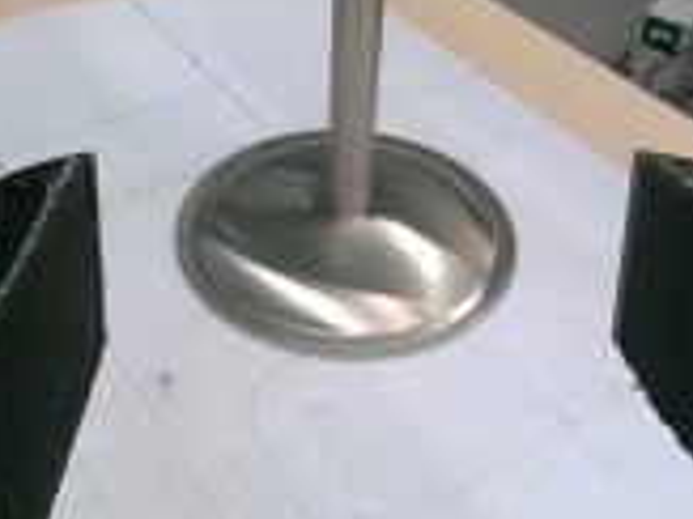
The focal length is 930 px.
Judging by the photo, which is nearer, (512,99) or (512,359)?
(512,359)

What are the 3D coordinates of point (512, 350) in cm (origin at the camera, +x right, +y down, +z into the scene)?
(6.3, 3.5, 36.7)

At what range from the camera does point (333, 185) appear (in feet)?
1.286

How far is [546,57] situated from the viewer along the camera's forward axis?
1.796 ft

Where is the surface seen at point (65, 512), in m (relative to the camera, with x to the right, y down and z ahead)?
(-0.092, 0.082, 0.301)

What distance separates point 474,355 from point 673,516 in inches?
3.44

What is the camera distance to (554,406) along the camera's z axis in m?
0.347

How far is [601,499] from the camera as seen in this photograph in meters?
0.320

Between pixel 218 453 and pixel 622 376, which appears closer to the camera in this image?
pixel 218 453

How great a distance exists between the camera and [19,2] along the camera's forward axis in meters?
0.589

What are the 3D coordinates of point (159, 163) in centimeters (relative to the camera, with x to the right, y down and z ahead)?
(-9.1, -4.7, 44.2)

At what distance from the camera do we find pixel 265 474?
0.318 m

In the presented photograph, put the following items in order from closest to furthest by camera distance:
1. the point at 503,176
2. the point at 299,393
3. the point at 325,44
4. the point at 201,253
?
the point at 299,393 < the point at 201,253 < the point at 503,176 < the point at 325,44

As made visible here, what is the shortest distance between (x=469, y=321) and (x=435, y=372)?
28mm

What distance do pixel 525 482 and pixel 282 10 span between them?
1.142 feet

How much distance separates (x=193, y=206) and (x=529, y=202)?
0.155 m

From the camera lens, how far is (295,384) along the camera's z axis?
0.347 metres

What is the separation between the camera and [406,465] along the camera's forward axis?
32.5cm

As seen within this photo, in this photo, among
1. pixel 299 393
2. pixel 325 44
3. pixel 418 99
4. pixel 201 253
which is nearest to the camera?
pixel 299 393

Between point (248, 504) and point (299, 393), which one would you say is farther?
point (299, 393)

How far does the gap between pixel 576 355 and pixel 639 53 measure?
57.94 inches

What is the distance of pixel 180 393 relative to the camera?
0.340 metres

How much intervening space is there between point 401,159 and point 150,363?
164 millimetres
